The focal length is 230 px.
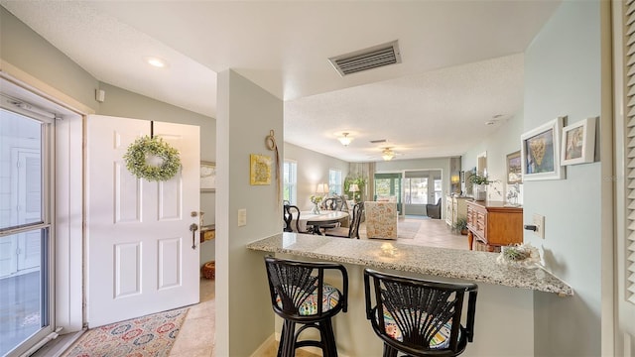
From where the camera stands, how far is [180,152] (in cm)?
249

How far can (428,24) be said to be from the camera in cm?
116

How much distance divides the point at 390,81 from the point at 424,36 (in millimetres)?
1126

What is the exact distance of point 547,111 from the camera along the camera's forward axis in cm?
115

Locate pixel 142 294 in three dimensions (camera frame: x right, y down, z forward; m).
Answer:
(-1.77, 1.17, 2.32)

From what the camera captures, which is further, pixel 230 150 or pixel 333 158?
pixel 333 158

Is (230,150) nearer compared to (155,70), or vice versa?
(230,150)

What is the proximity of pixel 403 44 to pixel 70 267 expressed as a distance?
324 centimetres

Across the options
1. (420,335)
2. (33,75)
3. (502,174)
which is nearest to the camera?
(420,335)

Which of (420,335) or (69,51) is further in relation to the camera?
(69,51)

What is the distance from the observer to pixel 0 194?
5.11ft

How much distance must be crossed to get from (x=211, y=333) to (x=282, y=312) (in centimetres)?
119

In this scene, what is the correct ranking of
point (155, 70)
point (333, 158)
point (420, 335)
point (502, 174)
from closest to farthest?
1. point (420, 335)
2. point (155, 70)
3. point (502, 174)
4. point (333, 158)

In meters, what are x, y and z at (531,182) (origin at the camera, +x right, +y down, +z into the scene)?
(1.20, 0.03, 1.29)

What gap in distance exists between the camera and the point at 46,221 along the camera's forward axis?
1.95 m

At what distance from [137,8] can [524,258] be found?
2268 mm

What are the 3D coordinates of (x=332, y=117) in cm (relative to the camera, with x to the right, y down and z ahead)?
(24, -95, 356)

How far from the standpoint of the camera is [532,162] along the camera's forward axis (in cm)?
125

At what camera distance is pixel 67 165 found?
2.08 meters

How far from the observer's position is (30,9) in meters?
1.38

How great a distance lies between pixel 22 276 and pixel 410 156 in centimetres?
856

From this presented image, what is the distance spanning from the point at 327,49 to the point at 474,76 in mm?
1694

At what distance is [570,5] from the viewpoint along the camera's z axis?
3.22 feet
